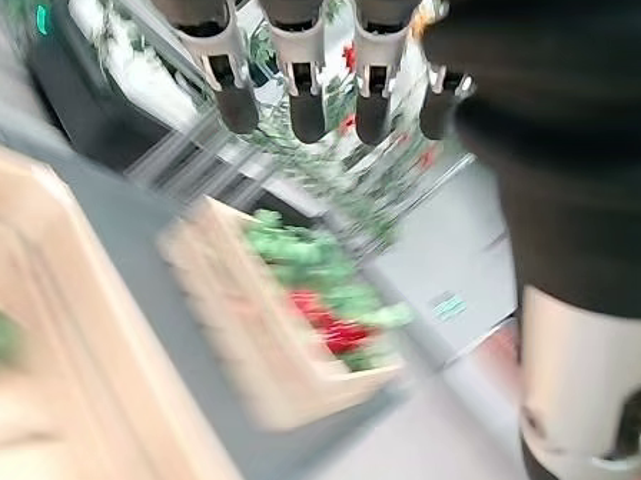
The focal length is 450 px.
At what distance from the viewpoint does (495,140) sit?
0.07m

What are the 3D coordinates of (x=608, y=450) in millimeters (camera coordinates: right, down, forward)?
(79, 58, 113)

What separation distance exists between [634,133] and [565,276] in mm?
28

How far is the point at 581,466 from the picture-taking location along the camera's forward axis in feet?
0.39

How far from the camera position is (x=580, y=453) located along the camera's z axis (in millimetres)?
113

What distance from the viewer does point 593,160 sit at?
0.201 feet

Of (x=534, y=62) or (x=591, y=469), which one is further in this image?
(x=591, y=469)

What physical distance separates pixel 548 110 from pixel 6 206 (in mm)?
432

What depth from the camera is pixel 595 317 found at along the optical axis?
0.08 m

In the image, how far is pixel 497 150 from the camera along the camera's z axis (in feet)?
0.23

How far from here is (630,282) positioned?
2.77 inches

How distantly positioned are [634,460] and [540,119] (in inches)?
4.36

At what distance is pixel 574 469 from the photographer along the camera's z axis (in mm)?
119

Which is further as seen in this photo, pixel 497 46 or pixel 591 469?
pixel 591 469

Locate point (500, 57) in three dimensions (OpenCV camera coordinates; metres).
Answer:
(0.024, -0.024, 0.060)

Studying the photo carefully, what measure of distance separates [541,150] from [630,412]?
2.90 inches

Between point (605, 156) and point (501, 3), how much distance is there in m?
0.03

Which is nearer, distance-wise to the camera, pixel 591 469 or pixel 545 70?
pixel 545 70

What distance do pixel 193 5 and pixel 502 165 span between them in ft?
0.22

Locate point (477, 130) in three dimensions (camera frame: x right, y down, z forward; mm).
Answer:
(25, -18, 72)

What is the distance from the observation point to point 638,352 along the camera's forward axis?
80 mm
